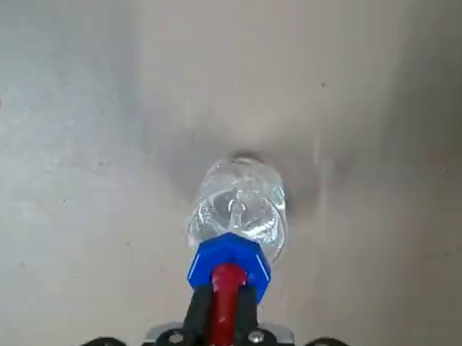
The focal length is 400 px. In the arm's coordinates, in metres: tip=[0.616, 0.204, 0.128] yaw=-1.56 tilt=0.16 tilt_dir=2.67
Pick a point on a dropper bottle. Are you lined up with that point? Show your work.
Dropper bottle: at (235, 216)
Spot straight below the gripper: (250, 200)
Error right in the image ≈ -0.003 m
Error up in the image ≈ 0.018 m, ignoring height (the point only appears below the landing spot because of the viewpoint)
Image right, in the arm's axes = (cos(yaw), sin(yaw)) = (cos(-1.56), sin(-1.56)) = (0.011, -1.000)
Image up, in the arm's axes = (-sin(yaw), cos(yaw)) = (1.000, 0.011)
Move = error right · image right + error up · image up = -0.003 · (0.011, -1.000) + 0.018 · (1.000, 0.011) = (0.018, 0.003) m
Target = tip + move = (0.616, 0.204) + (0.018, 0.003) = (0.634, 0.207) m
Distance to move = √(0.018² + 0.003²) = 0.018 m
Lined up (within 0.02 m)? 0.018 < 0.02, so yes
